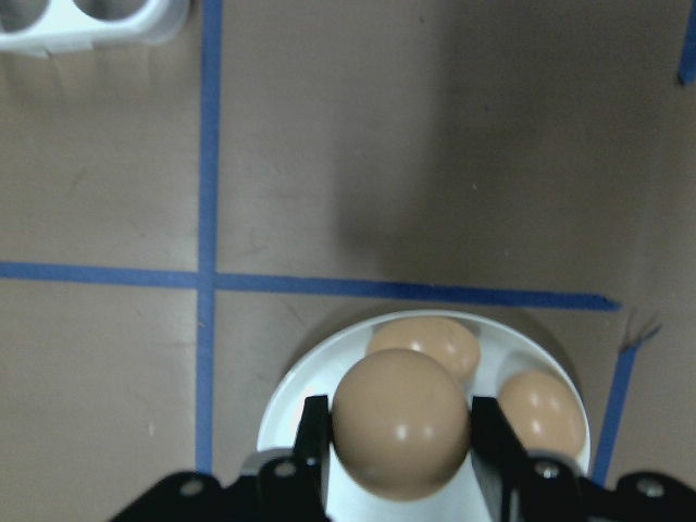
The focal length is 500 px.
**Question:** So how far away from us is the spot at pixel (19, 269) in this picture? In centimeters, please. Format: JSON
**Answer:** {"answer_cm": 27.4}

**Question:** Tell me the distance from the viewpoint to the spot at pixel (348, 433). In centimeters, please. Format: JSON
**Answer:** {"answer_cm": 13.8}

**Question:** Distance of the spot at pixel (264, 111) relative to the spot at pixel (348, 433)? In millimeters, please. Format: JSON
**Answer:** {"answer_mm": 176}

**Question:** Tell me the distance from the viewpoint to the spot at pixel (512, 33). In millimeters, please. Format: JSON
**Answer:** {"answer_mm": 247}

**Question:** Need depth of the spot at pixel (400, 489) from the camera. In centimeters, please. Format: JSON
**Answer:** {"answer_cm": 13.4}

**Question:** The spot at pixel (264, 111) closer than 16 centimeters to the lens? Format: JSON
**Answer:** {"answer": false}

